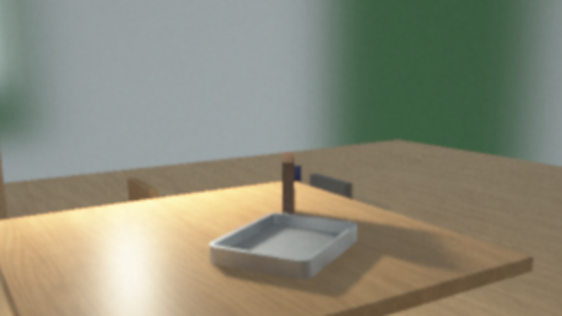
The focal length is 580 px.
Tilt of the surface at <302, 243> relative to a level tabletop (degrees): 1
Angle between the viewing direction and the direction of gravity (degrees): 80
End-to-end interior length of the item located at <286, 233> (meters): 0.242
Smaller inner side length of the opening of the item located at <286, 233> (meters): 0.186
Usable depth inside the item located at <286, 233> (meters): 0.025
